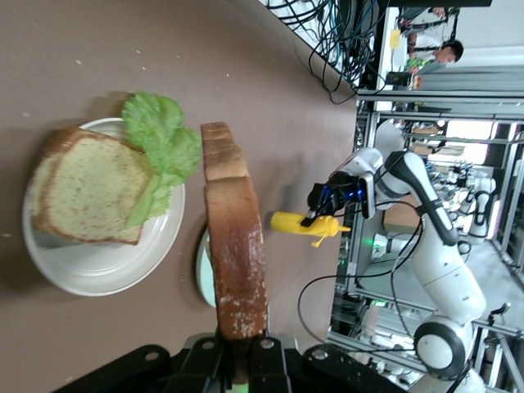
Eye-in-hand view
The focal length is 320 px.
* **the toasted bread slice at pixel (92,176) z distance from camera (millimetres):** 307
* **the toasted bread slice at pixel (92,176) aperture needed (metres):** 0.109
